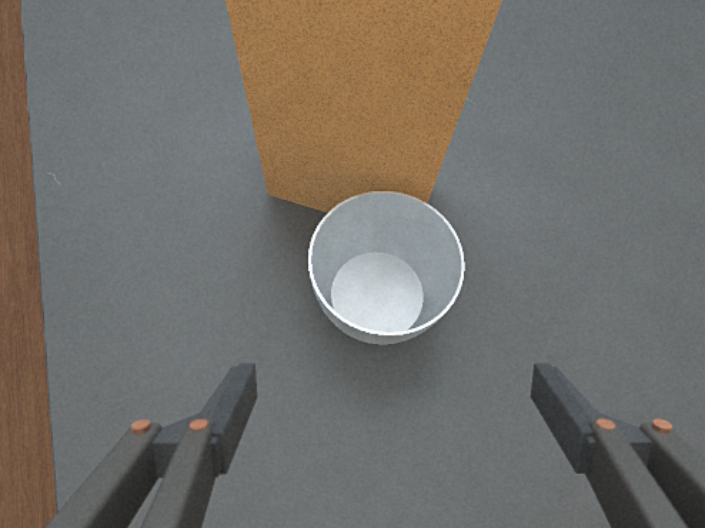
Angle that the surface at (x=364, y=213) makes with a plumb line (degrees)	7 degrees
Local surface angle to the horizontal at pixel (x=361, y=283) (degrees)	0 degrees
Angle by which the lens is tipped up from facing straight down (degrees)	23 degrees
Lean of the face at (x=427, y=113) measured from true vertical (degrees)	0 degrees
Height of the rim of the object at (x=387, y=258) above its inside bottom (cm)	7.2 centimetres
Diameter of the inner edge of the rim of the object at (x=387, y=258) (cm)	10.2 centimetres
